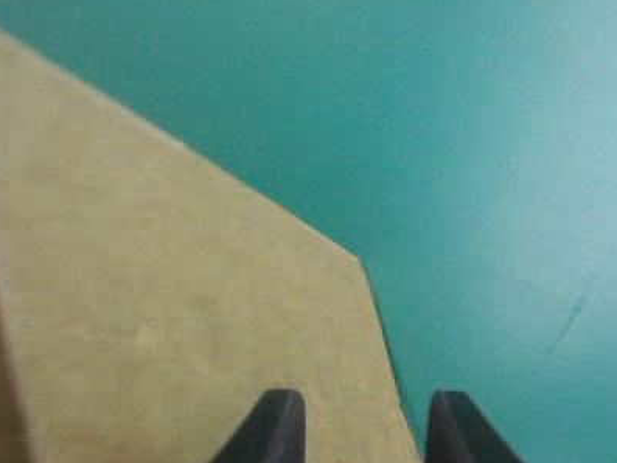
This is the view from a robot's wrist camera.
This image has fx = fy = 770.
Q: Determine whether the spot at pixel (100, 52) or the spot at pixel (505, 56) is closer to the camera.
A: the spot at pixel (505, 56)
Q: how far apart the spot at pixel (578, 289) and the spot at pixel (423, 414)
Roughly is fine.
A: about 7 centimeters
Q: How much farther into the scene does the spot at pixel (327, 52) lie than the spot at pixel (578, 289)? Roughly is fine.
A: about 5 centimeters
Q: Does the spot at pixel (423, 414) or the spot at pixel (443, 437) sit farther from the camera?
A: the spot at pixel (423, 414)
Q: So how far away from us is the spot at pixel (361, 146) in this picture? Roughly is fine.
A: about 28 centimeters
